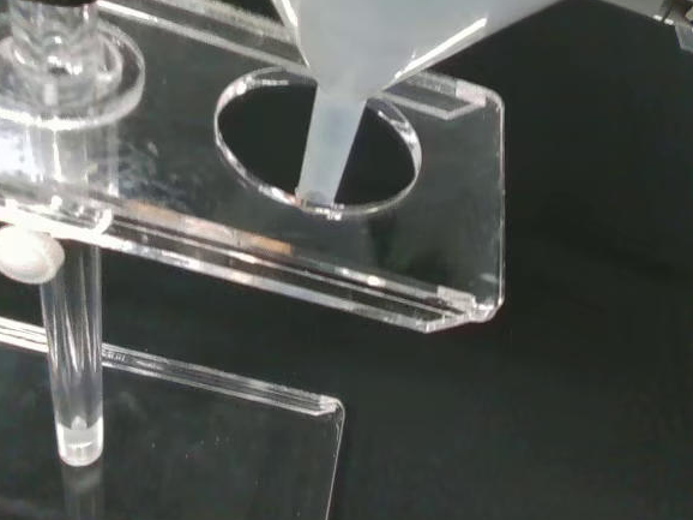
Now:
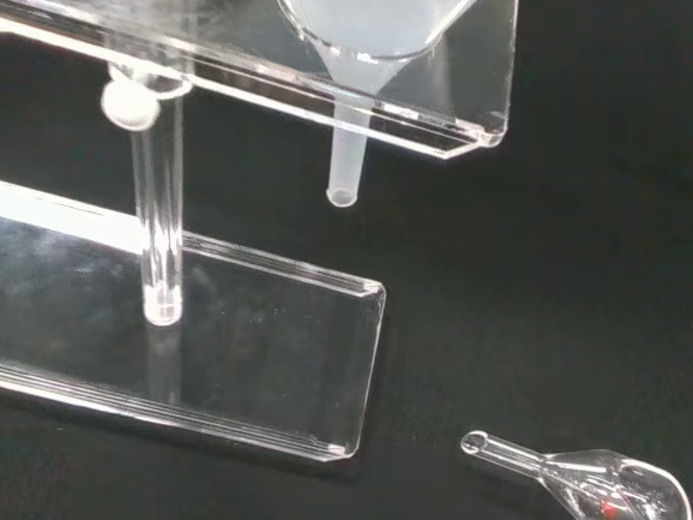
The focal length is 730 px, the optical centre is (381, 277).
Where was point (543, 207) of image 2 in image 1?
[511, 302]
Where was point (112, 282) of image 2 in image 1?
[20, 413]
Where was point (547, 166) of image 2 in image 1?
[513, 256]
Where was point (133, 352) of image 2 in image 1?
[45, 499]
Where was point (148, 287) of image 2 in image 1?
[61, 426]
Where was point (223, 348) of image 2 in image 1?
[154, 489]
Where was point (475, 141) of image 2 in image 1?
[463, 313]
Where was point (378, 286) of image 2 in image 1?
[335, 403]
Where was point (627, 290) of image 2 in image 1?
[603, 394]
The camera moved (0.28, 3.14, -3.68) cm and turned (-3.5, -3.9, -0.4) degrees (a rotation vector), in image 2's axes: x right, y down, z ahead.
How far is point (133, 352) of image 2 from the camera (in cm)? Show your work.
Same point in image 1: (45, 499)
Lens distortion: small
Corrected for the turn = (45, 499) rotated by (3.5, 3.9, 0.4) degrees = (107, 444)
Disparity in y = 444 - 352 = 92 px
Pixels from centre = 444 - 277 = 167 px
Depth = (focal length × move down - pixels from centre × move ahead) / disparity = (730 × 3.14 - 167 × (-3.68)) / 92 = (2292.2 - (-614.56)) / 92 = 2906.76 / 92 = 31.6 cm
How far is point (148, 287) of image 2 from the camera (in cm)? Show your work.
Same point in image 1: (61, 426)
Lens distortion: small
Corrected for the turn = (61, 426) rotated by (3.5, 3.9, 0.4) degrees = (121, 375)
Disparity in y = 375 - 287 = 88 px
Pixels from centre = 375 - 277 = 98 px
Depth = (focal length × move down - pixels from centre × move ahead) / disparity = (730 × 3.14 - 98 × (-3.68)) / 88 = (2292.2 - (-360.64)) / 88 = 2652.84 / 88 = 30.1 cm
